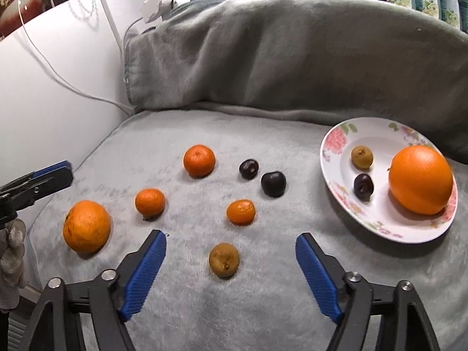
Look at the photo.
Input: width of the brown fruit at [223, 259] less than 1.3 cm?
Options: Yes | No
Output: No
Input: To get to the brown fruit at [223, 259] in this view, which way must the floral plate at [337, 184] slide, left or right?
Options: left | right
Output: left
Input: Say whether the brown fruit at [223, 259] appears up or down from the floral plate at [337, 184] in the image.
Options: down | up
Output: down
